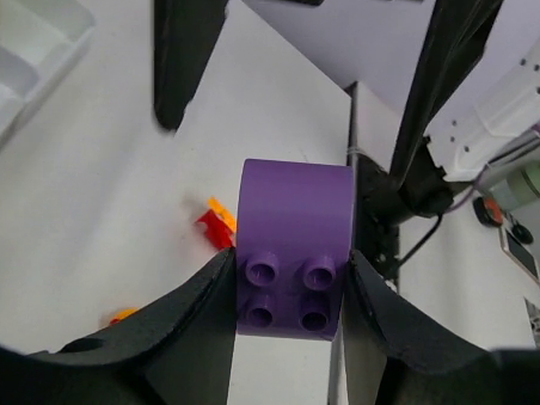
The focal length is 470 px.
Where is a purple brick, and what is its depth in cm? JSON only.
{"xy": [295, 206], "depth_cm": 12.7}
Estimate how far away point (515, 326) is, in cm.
85.6
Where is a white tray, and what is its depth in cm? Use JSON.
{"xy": [6, 73], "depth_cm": 36.3}
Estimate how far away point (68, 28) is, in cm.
43.6
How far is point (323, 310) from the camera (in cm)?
13.3
